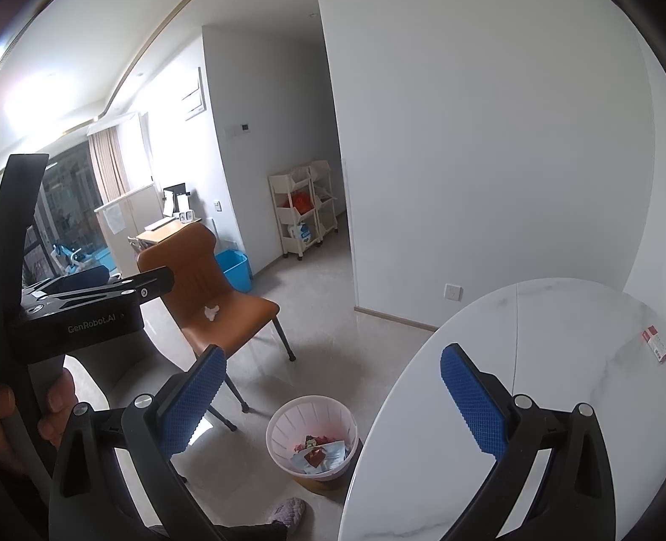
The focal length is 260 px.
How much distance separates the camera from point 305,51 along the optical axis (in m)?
2.160

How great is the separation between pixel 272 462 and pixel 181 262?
3.586ft

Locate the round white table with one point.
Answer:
(566, 334)

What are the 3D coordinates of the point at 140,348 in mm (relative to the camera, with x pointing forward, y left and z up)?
(951, 914, -365)

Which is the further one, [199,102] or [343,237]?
[343,237]

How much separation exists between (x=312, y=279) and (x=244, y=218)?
0.788m

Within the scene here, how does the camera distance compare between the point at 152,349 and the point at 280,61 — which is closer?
the point at 152,349

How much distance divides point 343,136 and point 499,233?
898 millimetres

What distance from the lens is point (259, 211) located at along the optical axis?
88.60 inches

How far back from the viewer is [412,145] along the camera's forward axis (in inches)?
41.58

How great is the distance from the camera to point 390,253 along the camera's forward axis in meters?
1.424

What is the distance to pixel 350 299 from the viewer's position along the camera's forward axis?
1.922 meters

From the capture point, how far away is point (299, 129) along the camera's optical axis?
7.934 ft

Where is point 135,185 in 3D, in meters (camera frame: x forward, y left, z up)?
(2.719, 2.743, 1.189)

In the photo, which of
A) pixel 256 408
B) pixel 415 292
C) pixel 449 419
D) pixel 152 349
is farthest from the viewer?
pixel 415 292

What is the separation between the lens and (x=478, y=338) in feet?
1.703

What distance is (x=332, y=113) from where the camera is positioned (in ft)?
9.301

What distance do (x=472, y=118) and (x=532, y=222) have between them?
1.744 ft
